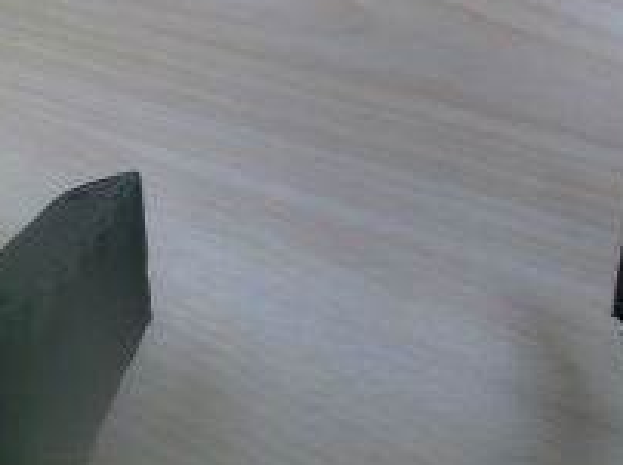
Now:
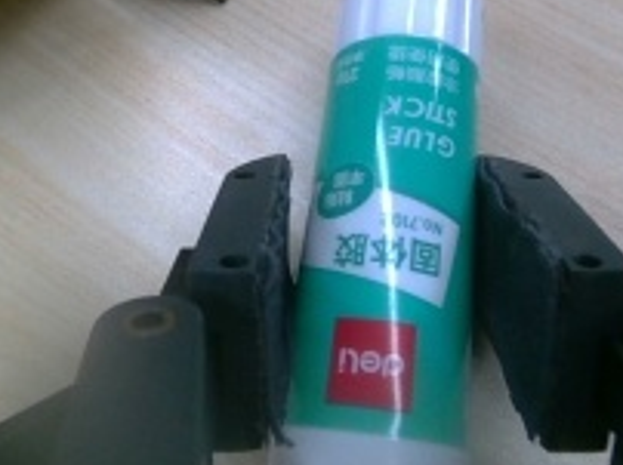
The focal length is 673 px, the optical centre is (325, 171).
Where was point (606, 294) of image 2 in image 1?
on the gripper
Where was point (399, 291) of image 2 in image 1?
out of view
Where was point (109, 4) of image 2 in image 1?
out of view
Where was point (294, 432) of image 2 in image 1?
out of view
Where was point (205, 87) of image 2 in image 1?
out of view
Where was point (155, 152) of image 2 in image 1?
out of view
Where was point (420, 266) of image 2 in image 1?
out of view
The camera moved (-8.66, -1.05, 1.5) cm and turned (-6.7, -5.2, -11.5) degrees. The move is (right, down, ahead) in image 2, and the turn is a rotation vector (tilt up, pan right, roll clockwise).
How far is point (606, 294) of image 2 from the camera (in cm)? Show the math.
In image 1: it moves with the camera, so can't triangulate
Depth by eye ≈ 7.0 cm
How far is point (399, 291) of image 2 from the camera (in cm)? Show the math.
In image 1: out of view, so can't triangulate
Depth by eye ≈ 8.3 cm
